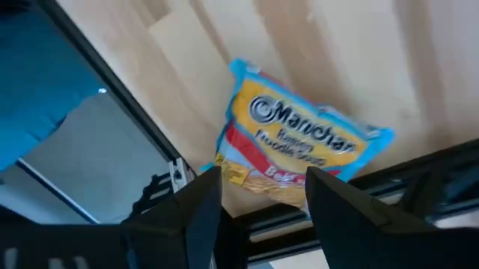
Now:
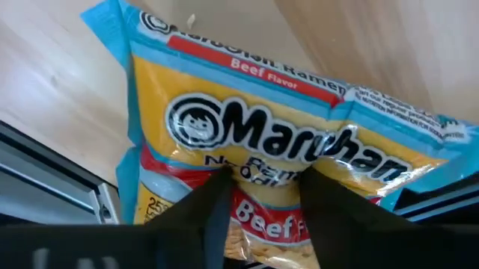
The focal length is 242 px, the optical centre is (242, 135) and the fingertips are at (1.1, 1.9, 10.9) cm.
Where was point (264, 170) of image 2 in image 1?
[284, 138]
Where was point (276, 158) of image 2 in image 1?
[291, 130]
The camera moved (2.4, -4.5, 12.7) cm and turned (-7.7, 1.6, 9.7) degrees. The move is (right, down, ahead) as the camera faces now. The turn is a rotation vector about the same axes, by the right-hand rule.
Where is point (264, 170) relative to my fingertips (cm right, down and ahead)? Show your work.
Same point in image 1: (284, 138)
Lens distortion: small
With the camera's turn undone = (284, 138) rotated by (7.7, -1.6, -9.7) degrees = (275, 99)
Disparity in y = 99 − 170 = -71 px
Pixels from centre = 99 − 135 = -36 px
Depth = (focal length × move down − pixels from centre × move ahead) ÷ disparity = (242 × (-4.5) − (-36) × 12.7) ÷ (-71) = (-1089 − (-457.2)) ÷ (-71) = -631.8 ÷ (-71) = 8.9 cm
Right of the camera = (x − centre x) × depth ÷ focal length = (264 − 242) × 8.9 ÷ 242 = 0.8 cm
Down from the camera = (y − centre y) × depth ÷ focal length = (170 − 135) × 8.9 ÷ 242 = 1.3 cm
From the fingertips = (right, down, depth) − fingertips = (0.8, 1.3, 8.9) − (1.1, 1.9, 10.9) = (-0.3, -0.6, -2.0) cm
Between the fingers? maybe
